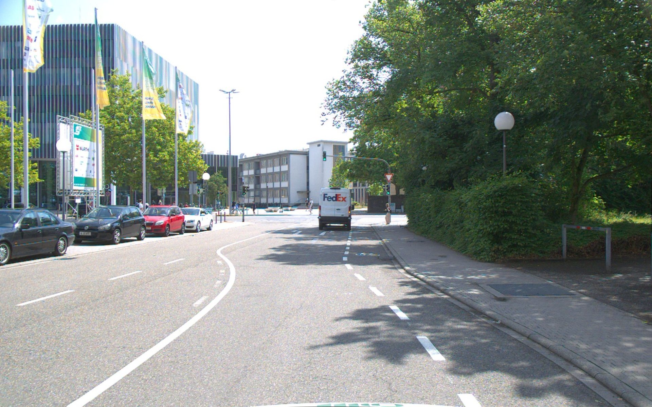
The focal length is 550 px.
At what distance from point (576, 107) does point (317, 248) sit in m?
9.36

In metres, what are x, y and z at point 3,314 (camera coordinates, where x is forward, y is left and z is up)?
(7.59, 4.54, -1.52)

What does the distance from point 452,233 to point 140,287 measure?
41.7 ft

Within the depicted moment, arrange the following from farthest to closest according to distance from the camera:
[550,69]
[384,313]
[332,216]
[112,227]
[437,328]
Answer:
[332,216] → [112,227] → [550,69] → [384,313] → [437,328]

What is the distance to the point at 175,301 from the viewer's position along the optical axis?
8.56m

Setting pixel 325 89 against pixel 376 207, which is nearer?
pixel 325 89

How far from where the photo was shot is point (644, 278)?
10.4 metres

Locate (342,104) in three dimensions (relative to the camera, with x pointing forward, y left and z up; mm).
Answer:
(39257, -775, 6545)

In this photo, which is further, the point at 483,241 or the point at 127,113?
the point at 127,113

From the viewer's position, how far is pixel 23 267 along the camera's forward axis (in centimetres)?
1408

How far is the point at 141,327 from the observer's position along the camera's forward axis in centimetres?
685

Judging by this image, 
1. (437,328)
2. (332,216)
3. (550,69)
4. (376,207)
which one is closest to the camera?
(437,328)

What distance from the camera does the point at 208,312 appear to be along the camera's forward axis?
7.71 m

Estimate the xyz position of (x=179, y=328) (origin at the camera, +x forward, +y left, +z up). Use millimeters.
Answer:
(6784, 1874, -1514)

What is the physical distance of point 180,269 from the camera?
1302 cm

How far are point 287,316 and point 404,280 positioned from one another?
4315 millimetres

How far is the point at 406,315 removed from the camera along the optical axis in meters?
7.63

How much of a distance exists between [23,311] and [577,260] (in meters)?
12.1

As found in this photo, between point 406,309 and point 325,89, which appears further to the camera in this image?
point 325,89

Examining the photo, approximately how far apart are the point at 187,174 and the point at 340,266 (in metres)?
36.5

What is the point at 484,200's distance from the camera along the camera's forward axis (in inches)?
561

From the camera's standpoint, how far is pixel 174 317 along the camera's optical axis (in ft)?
24.2

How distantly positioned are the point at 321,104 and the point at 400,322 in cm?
3083
